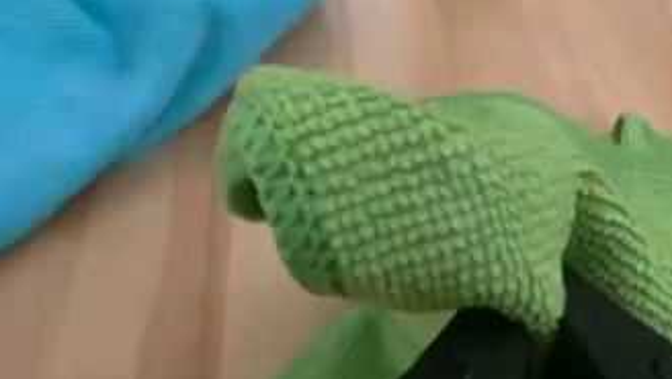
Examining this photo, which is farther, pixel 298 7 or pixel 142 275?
pixel 298 7

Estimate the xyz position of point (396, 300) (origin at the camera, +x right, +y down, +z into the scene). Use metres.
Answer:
(0.008, 0.015, 0.089)

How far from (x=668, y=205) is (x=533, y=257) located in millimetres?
143

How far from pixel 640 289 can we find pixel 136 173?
0.20m

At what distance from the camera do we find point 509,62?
0.31 meters

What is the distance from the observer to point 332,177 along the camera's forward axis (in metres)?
0.09

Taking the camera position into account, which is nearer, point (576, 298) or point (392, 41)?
point (576, 298)

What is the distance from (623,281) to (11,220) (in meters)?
0.19

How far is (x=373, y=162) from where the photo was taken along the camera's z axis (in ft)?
0.29

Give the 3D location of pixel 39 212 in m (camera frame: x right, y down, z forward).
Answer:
(-0.093, 0.007, 0.233)

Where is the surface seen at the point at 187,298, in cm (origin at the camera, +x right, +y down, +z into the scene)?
(-4.4, 3.4, 21.8)

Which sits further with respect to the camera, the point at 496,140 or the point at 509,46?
the point at 509,46

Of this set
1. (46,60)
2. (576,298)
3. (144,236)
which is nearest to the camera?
(576,298)

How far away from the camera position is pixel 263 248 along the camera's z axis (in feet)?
0.76

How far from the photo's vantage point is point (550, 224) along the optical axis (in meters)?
0.09

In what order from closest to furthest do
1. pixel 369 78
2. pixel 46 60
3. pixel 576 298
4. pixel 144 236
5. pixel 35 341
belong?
1. pixel 576 298
2. pixel 35 341
3. pixel 144 236
4. pixel 46 60
5. pixel 369 78

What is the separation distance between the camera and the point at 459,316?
82mm

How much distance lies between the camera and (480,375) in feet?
0.21

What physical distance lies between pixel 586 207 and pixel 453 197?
1.17 inches

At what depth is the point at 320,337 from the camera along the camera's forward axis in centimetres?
20.2

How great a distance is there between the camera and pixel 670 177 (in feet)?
0.70

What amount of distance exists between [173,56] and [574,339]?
21.9 centimetres

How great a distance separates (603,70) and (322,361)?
0.692 feet
